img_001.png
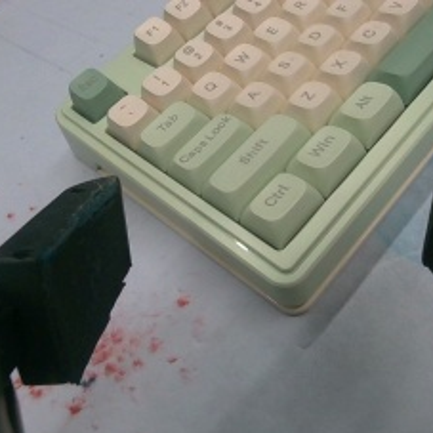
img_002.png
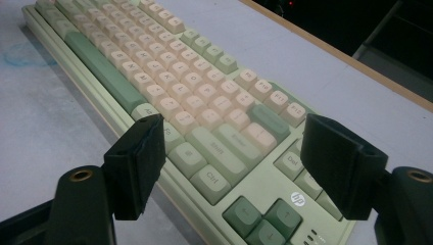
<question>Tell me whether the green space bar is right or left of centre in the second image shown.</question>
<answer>Left</answer>
